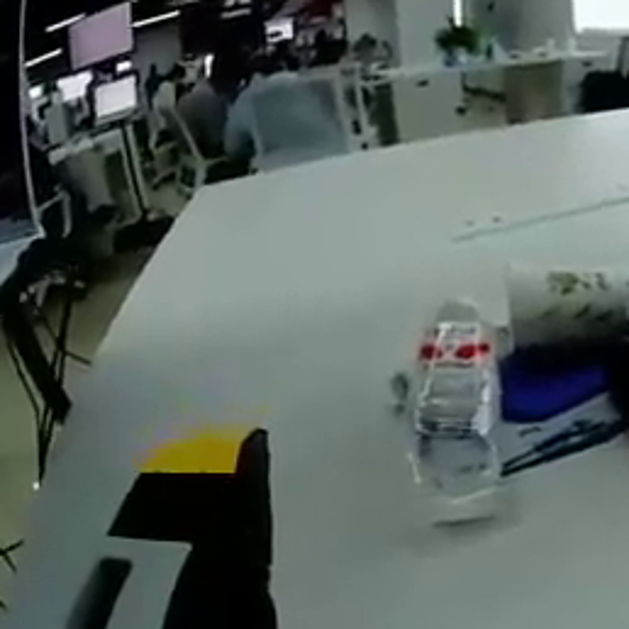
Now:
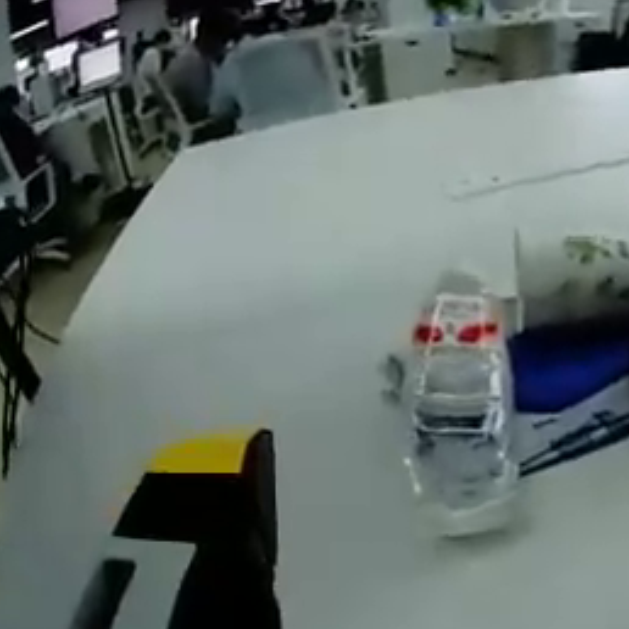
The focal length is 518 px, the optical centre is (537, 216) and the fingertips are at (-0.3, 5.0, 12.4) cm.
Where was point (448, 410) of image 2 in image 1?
[444, 415]
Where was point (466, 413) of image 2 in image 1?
[460, 417]
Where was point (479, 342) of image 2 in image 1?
[473, 359]
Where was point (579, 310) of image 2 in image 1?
[561, 333]
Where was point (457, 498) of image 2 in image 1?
[450, 488]
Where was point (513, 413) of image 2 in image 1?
[500, 420]
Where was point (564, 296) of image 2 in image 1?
[547, 321]
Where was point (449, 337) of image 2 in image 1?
[448, 354]
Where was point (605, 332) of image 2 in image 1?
[585, 354]
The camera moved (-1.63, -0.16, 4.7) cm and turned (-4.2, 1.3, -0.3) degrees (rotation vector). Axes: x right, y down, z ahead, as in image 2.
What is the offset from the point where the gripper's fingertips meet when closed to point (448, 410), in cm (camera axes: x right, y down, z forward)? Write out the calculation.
Match in image 1: (444, 415)
Lens distortion: significant, but it mostly cancels in the depth
Without the rotation = (444, 415) rotated by (4.2, -1.3, 0.3) degrees = (433, 373)
Parallax in y = 373 - 410 = -37 px
Pixels from centre = 373 - 216 = 157 px
Depth = (focal length · move down - pixels from centre · move ahead) / parallax = (518 · (-0.16) - 157 · 4.7) / (-37) = (-82.88 - 737.9) / (-37) = -820.78 / (-37) = 22.2 cm
Right of the camera ≈ -4.1 cm
Down from the camera ≈ 8.8 cm
From the fingertips = (right, down, depth) - fingertips = (-4.1, 8.8, 22.2) - (-0.3, 5.0, 12.4) = (-3.8, 3.8, 9.8) cm
Would closing now pinch that exact spot? no
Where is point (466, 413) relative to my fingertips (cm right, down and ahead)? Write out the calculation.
Match in image 1: (460, 417)
Lens distortion: significant, but it mostly cancels in the depth
Without the rotation = (460, 417) rotated by (4.2, -1.3, 0.3) degrees = (449, 375)
Parallax in y = 375 - 413 = -38 px
Pixels from centre = 375 - 216 = 159 px
Depth = (focal length · move down - pixels from centre · move ahead) / parallax = (518 · (-0.16) - 159 · 4.7) / (-38) = (-82.88 - 747.3) / (-38) = -830.18 / (-38) = 21.8 cm
Right of the camera ≈ -3.2 cm
Down from the camera ≈ 8.8 cm
From the fingertips = (right, down, depth) - fingertips = (-3.2, 8.8, 21.8) - (-0.3, 5.0, 12.4) = (-2.9, 3.8, 9.4) cm
Would closing now pinch that exact spot? no
